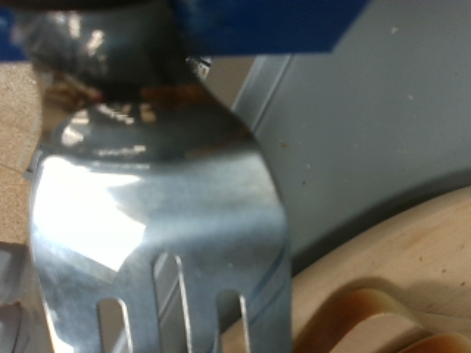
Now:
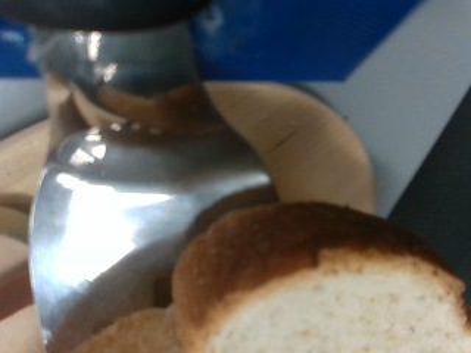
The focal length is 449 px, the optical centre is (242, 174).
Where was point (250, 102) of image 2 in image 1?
out of view
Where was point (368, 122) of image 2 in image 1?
out of view
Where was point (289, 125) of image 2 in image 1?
out of view
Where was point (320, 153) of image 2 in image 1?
out of view
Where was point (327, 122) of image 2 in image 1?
out of view
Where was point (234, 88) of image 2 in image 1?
out of view
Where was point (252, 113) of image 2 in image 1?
out of view
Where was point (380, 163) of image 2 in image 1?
out of view
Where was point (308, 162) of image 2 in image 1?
out of view
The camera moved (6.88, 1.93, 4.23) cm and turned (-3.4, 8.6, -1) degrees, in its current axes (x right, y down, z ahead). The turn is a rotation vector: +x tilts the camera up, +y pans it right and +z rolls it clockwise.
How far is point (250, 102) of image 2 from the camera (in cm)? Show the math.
Match in image 1: out of view, so can't triangulate
Estimated depth ≈ 11.4 cm
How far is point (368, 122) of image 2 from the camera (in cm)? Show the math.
Match in image 1: out of view, so can't triangulate
Estimated depth ≈ 15.5 cm
